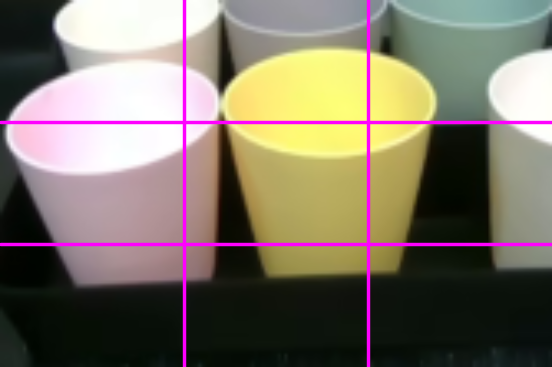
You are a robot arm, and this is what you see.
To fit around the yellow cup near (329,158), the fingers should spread 66 mm.
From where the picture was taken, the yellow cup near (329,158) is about 246 mm away.
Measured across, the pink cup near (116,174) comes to 69 mm.
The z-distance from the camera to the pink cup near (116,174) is 247 mm.
